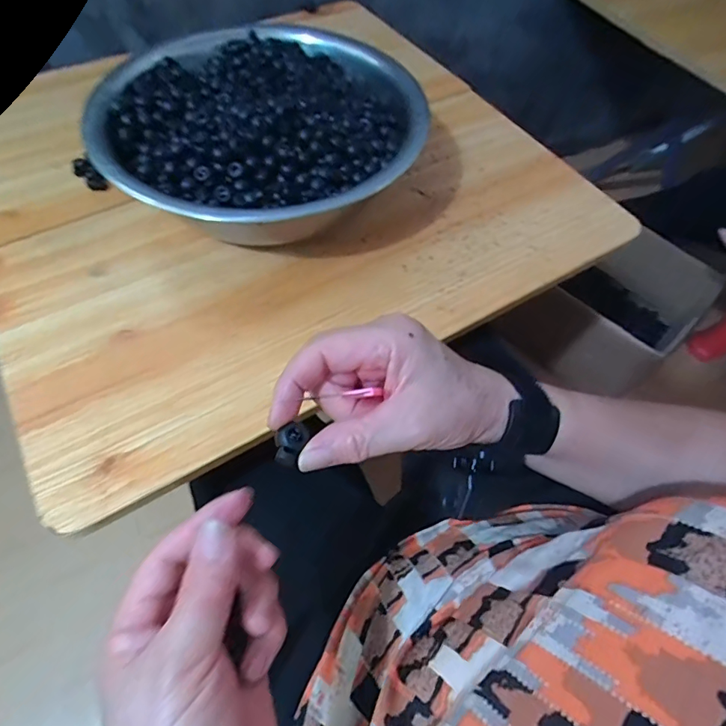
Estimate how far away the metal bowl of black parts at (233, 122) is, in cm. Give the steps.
Opposite edges: (87, 159), (429, 111)
Physical size: about 37.8 cm
Apparent size = sqrt((429 - 87)^2 + (159 - 111)^2) = 345 px
Focal length: about 460 px
Distance = focal length * physical size / apparent size = 460 * 37.8 / 345 = 50.4 cm
